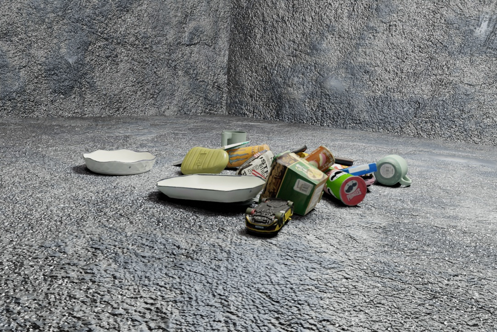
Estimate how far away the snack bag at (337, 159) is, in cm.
132.6
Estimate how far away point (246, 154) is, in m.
1.300
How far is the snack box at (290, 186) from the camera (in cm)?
91.7
